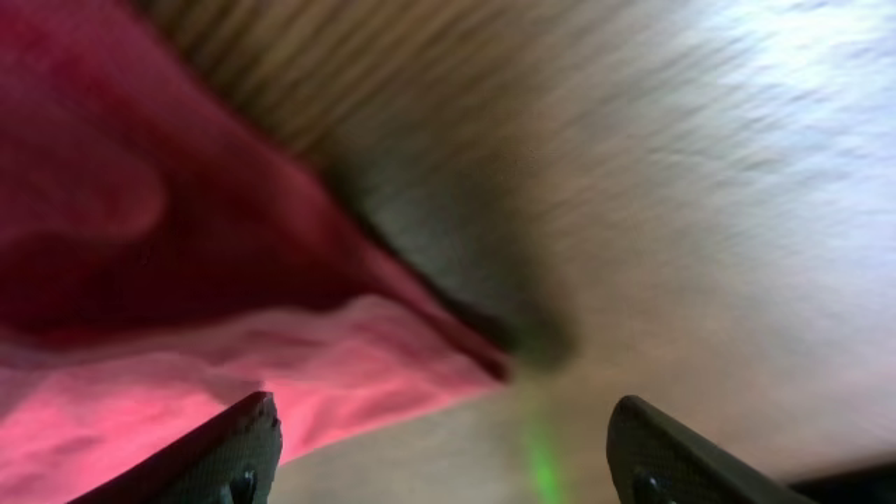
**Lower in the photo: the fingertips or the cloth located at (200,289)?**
the fingertips

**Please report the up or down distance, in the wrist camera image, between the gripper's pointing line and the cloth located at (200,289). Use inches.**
up 1.3 in

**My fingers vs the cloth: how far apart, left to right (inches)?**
left 1.7 in

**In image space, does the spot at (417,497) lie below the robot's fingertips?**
yes

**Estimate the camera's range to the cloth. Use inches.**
~3.1 in

